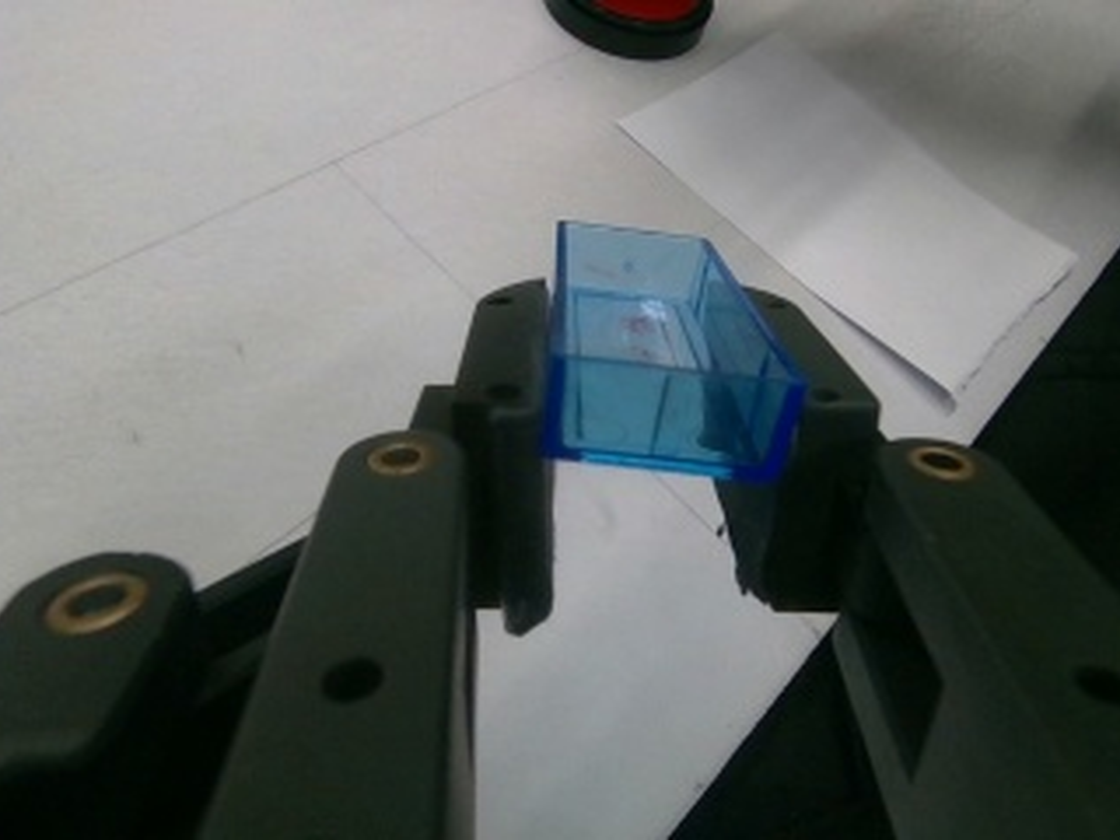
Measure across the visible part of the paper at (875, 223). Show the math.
Real size ≈ 14.8 cm
Endpoints: (691, 84), (1010, 324)
Size in pixels = √((1010 - 691)² + (324 - 84)²) = 399 px
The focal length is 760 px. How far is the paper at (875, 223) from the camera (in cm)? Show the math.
Distance = focal length × real size / size in pixels = 760 × 14.8 / 399 = 28.2 cm
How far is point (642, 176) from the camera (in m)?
0.264
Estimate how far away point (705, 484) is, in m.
0.209
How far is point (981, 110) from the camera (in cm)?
33.1
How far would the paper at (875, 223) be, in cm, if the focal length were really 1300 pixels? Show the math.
Distance = focal length × real size / size in pixels = 1300 × 14.8 / 399 = 48.2 cm
